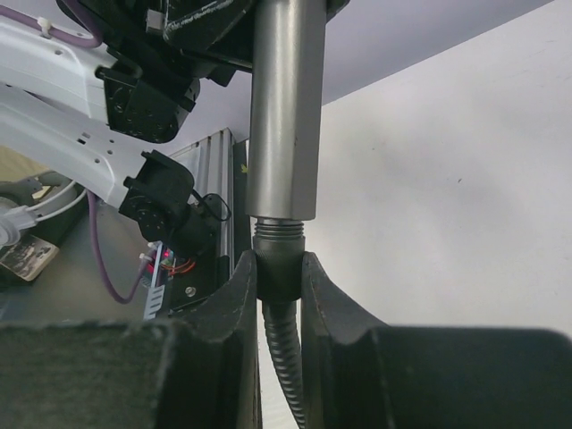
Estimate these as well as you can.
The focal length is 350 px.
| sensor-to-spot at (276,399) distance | 13 inches. |
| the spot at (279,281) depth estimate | 5 inches. |
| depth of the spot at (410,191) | 17 inches. |
